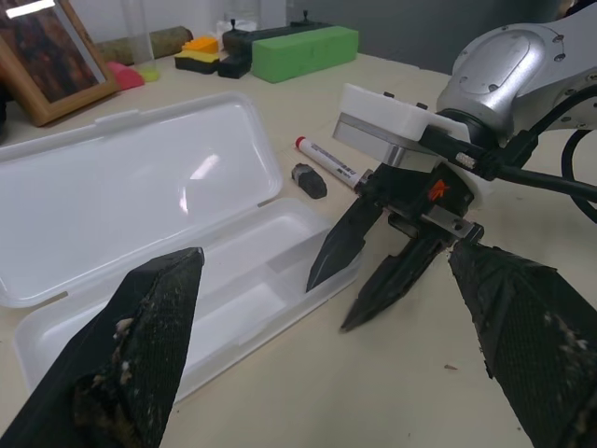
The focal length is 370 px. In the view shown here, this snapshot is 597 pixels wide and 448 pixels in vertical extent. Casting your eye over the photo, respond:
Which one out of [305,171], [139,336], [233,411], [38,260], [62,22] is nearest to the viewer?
[139,336]

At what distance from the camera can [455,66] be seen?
24.0 centimetres

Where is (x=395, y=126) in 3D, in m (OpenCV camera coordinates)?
(0.043, -0.043, 0.166)

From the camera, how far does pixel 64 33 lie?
52.0 centimetres

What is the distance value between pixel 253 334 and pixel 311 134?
30.8 centimetres

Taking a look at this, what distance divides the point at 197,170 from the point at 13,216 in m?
0.125

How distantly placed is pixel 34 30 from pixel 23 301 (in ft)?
1.393

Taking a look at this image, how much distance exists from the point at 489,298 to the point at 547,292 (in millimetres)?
15

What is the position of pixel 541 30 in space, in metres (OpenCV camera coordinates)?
(0.138, -0.109, 0.209)

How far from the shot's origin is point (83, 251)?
0.256 m

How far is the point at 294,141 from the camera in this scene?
457 millimetres

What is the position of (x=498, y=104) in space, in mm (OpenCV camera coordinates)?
(112, -67, 207)

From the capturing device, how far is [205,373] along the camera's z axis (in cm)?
21.0

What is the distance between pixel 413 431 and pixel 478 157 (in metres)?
0.142

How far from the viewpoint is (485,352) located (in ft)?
0.276

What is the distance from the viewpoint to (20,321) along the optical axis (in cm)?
23.3

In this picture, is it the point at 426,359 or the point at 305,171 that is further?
the point at 305,171

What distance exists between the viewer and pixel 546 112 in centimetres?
20.8

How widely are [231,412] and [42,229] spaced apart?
6.73 inches

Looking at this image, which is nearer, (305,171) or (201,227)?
(201,227)

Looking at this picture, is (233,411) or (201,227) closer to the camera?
(233,411)

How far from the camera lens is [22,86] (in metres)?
0.461

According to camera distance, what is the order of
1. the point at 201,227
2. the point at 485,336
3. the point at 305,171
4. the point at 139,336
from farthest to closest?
the point at 305,171 → the point at 201,227 → the point at 485,336 → the point at 139,336
